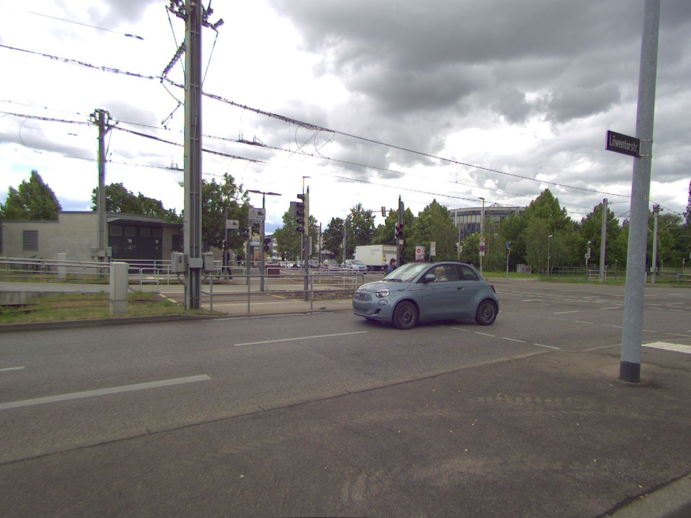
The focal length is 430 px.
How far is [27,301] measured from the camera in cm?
1232

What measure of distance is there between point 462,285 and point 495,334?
73.7 inches

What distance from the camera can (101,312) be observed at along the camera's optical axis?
931 centimetres

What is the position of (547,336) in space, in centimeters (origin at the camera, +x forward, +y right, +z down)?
(875, 406, 150)

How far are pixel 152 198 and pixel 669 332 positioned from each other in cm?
6158

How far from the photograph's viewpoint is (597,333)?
9078mm

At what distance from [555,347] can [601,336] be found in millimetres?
2619

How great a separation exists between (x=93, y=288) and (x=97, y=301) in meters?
2.54

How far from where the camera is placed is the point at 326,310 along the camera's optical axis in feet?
38.3

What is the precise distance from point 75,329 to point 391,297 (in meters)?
6.57

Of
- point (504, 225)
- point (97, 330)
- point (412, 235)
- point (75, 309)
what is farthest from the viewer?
point (412, 235)

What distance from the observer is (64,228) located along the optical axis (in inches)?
1051

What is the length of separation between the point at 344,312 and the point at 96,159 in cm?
1752

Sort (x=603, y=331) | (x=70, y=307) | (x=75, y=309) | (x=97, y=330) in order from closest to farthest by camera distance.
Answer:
(x=97, y=330) < (x=603, y=331) < (x=75, y=309) < (x=70, y=307)

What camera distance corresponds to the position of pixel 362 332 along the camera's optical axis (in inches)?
335

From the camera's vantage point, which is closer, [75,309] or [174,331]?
[174,331]

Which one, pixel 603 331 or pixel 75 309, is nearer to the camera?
pixel 603 331

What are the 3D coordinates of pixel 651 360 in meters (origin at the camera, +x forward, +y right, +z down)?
(6.57, 4.59, 1.46)

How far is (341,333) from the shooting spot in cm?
834

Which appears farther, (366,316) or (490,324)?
(366,316)

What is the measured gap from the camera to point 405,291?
9687mm

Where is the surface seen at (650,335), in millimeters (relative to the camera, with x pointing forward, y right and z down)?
(8861, 6147, 1491)

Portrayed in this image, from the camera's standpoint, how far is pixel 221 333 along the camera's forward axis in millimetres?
8087
